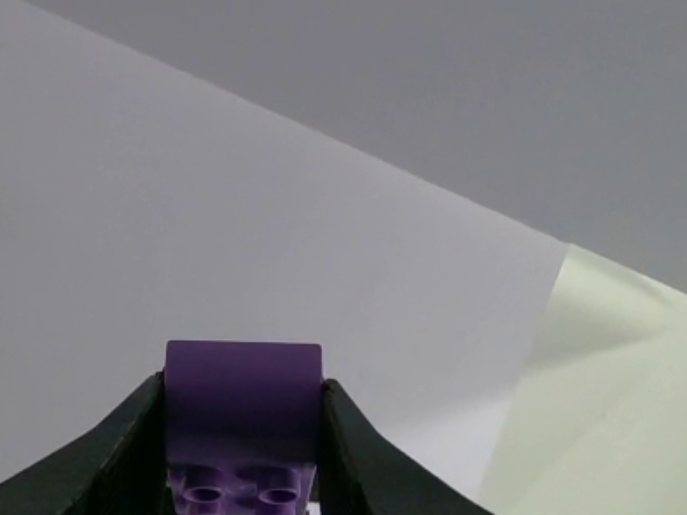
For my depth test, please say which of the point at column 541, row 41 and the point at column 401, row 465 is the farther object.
The point at column 541, row 41.
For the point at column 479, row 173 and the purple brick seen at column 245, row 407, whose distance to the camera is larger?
The point at column 479, row 173.
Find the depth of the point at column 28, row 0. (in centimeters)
76.1 centimetres.
